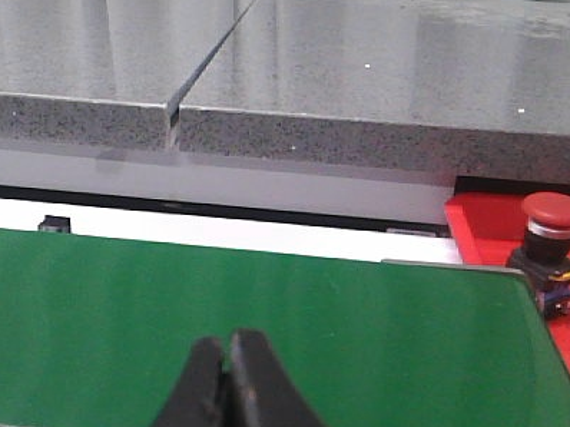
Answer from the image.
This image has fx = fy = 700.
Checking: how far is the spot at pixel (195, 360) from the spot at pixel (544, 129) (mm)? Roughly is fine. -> 478
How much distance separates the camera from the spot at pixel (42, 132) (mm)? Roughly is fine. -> 545
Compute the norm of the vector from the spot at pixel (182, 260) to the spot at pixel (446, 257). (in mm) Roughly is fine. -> 243
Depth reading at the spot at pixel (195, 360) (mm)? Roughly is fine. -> 104
